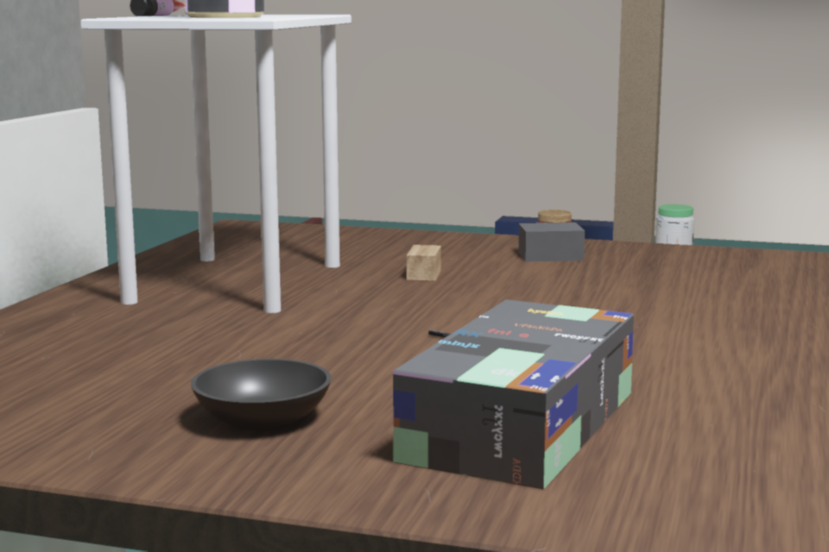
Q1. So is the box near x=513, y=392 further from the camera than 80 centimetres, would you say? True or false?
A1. False.

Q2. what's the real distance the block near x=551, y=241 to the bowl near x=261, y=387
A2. 48.2 centimetres.

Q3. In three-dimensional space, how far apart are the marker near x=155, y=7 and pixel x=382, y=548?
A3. 63.7 centimetres.

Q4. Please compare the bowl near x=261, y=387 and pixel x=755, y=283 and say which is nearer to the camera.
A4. The bowl near x=261, y=387.

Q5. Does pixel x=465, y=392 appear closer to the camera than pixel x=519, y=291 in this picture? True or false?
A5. True.

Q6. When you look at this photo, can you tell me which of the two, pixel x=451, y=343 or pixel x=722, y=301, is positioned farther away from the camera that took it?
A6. Pixel x=722, y=301.

